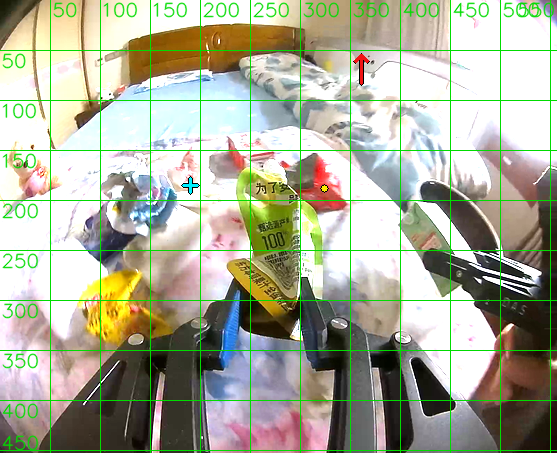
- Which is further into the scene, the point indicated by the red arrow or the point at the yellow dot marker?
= point indicated by the red arrow
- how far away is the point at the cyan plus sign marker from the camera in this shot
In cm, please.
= 21.0
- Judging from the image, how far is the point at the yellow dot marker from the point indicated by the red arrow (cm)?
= 151.7
